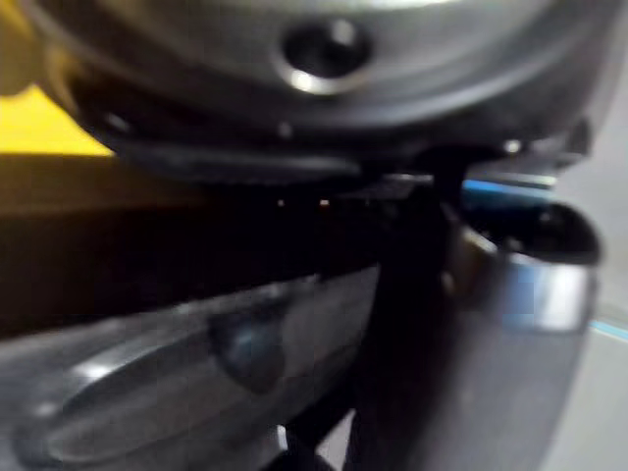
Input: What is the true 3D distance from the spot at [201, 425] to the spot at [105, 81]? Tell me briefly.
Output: About 6.7 cm, straight-line.
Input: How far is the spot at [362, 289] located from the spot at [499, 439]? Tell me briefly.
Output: About 4.2 cm, straight-line.
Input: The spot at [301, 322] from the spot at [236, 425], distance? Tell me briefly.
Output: approx 3.1 cm
